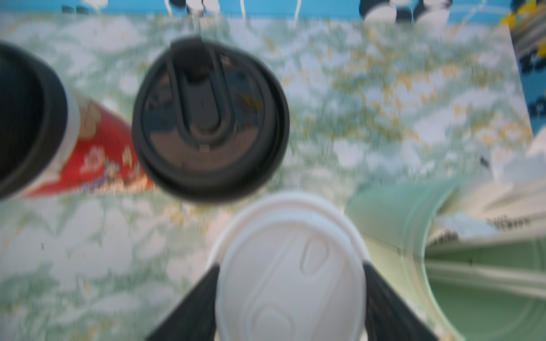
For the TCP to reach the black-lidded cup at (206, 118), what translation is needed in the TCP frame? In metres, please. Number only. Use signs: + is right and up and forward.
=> [-0.040, 0.065, 0.034]
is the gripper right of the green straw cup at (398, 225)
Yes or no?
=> No
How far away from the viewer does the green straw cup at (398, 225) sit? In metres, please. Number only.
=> 0.153
